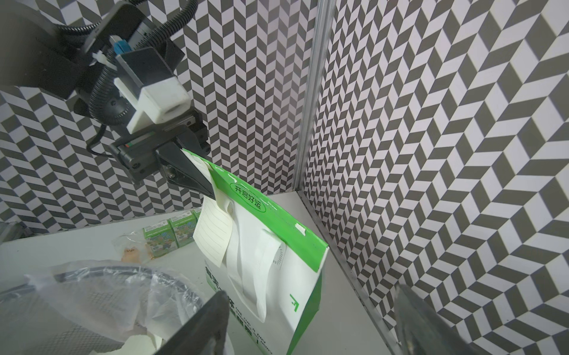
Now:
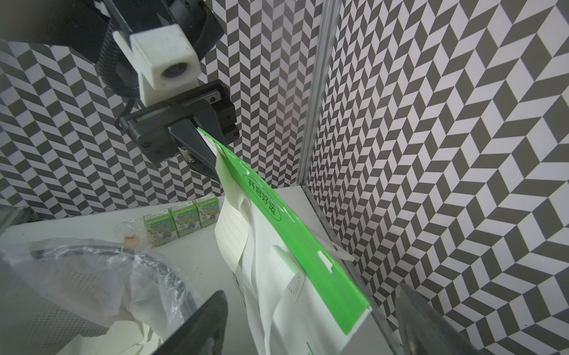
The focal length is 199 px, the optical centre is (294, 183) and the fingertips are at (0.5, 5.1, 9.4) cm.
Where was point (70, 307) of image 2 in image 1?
[89, 325]
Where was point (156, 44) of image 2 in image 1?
[162, 92]
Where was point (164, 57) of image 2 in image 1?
[168, 101]
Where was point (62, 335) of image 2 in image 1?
[78, 352]
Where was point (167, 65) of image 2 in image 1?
[170, 107]
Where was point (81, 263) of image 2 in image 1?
[100, 283]
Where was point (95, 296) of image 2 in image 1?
[111, 313]
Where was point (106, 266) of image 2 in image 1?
[124, 285]
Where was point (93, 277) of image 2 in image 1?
[110, 296]
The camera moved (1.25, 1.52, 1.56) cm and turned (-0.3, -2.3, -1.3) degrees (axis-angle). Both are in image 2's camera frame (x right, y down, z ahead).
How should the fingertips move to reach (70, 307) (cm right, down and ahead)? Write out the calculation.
In image 1: (89, 325)
Lens distortion: small
With the camera's turn undone = (89, 325) rotated by (0.3, 2.3, 1.3) degrees = (103, 314)
Parallax in x = 103 - 70 = 33 px
Pixels from centre = 103 - 294 = -191 px
Depth = (focal length · move right - pixels from centre · move ahead) / parallax = (199 · 1.25 - (-191) · 1.56) / 33 = (248.75 - (-297.96)) / 33 = 546.71 / 33 = 16.6 cm
Right of the camera ≈ -18.8 cm
Down from the camera ≈ 9.6 cm
Offset = (right, down, depth) - fingertips = (-18.8, 9.6, 16.6) - (0.5, 5.1, 9.4) = (-19.3, 4.5, 7.2) cm
Would the fingertips close on that exact spot? no
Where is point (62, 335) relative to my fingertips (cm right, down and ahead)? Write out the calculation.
In image 1: (78, 352)
Lens distortion: small
With the camera's turn undone = (78, 352) rotated by (0.3, 2.3, 1.3) degrees = (92, 339)
Parallax in x = 92 - 62 = 30 px
Pixels from centre = 92 - 294 = -202 px
Depth = (focal length · move right - pixels from centre · move ahead) / parallax = (199 · 1.25 - (-202) · 1.56) / 30 = (248.75 - (-315.12)) / 30 = 563.87 / 30 = 18.8 cm
Right of the camera ≈ -22.1 cm
Down from the camera ≈ 13.3 cm
Offset = (right, down, depth) - fingertips = (-22.1, 13.3, 18.8) - (0.5, 5.1, 9.4) = (-22.6, 8.2, 9.4) cm
Would the fingertips close on that exact spot? no
